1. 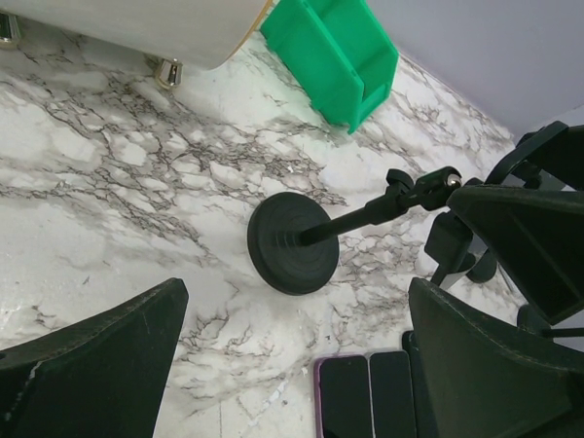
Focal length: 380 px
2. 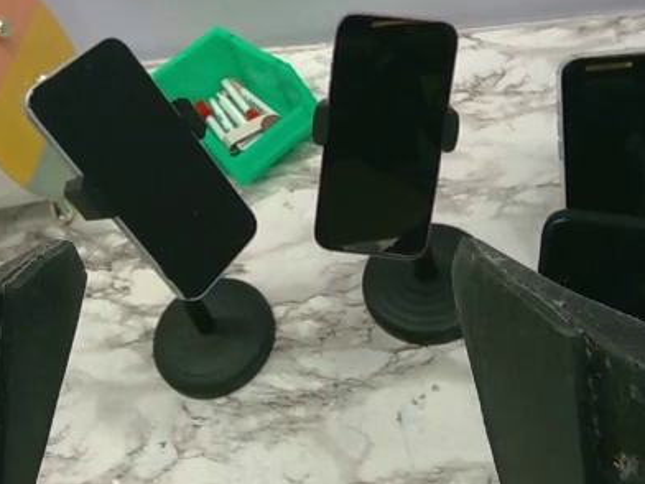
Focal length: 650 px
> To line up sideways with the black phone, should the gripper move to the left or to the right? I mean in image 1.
right
